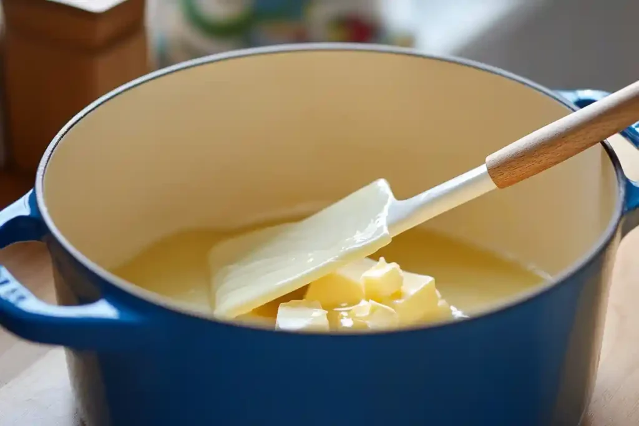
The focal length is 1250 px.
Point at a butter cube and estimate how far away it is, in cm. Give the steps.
Location: (366, 317)
Edge pixels: (331, 321), (397, 316)
Size in pixels = sqrt((397 - 331)^2 + (321 - 316)^2) = 66 px
Physical size ≈ 3.1 cm
Distance from the camera = focal length * physical size / size in pixels = 1250 * 3.1 / 66 = 58.7 cm
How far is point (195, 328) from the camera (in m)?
0.472
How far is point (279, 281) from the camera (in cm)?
62.8
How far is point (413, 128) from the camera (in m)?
0.707
